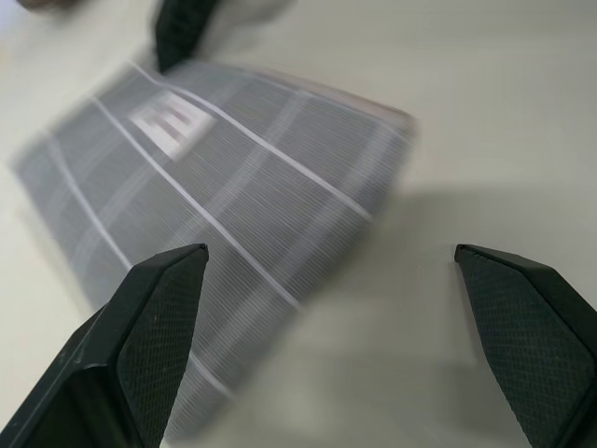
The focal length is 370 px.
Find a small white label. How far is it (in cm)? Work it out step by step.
Pixel: (169, 119)
Edges: (152, 140), (188, 103)
Size in pixels = √((188 - 152)² + (140 - 103)²) = 52 px
Real size ≈ 2.4 cm
Depth = focal length × real size / size in pixels = 370 × 2.4 / 52 = 17.1 cm
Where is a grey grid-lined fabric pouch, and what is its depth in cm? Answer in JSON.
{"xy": [266, 168], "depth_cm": 13.2}
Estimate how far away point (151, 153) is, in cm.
16.0
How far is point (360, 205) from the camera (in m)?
0.114
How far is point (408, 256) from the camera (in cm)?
10.4
